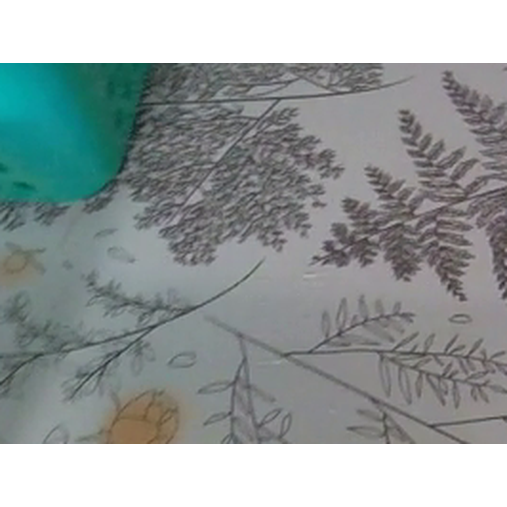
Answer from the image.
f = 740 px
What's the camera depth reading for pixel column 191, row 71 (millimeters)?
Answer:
242 millimetres
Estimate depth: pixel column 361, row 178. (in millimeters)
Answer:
211 millimetres
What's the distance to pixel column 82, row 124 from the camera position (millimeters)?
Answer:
184 millimetres
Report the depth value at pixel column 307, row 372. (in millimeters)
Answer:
186 millimetres
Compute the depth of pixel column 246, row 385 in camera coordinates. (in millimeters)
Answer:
187 millimetres
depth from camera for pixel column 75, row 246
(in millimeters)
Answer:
218 millimetres
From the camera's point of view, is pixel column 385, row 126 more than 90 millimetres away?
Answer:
yes
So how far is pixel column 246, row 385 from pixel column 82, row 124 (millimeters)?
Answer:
77 millimetres
